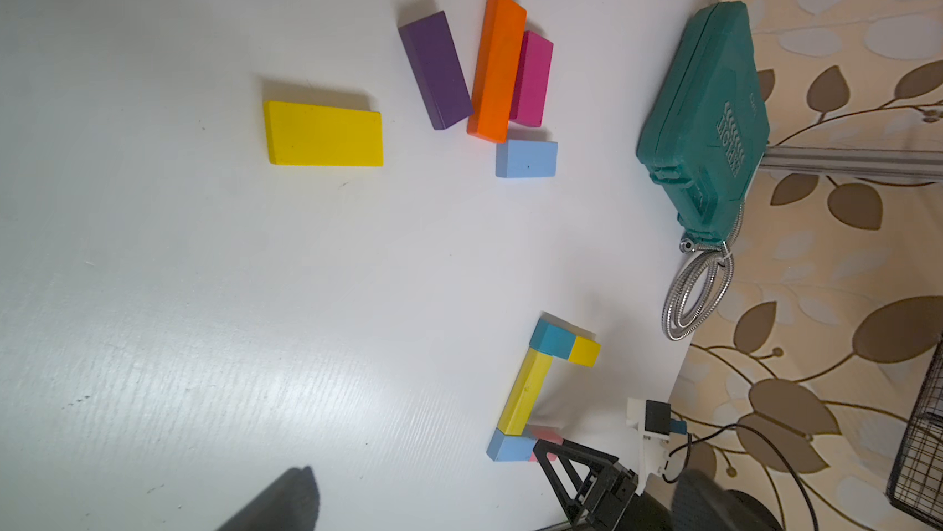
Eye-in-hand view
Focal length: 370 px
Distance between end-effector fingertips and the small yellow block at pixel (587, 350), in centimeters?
36.7 centimeters.

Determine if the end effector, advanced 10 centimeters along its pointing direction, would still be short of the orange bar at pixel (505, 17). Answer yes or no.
Yes.

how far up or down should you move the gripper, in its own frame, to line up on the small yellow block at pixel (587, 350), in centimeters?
Down 18.5 centimeters.

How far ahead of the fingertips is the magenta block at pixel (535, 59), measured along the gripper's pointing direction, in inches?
10.4 inches.

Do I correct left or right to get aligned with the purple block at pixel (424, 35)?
Left.

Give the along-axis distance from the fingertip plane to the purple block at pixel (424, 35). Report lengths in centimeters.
20.6 centimeters.

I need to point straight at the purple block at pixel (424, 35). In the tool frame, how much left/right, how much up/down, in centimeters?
Left 4.4 centimeters; up 10.9 centimeters.

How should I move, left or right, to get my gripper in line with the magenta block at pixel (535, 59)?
Right.

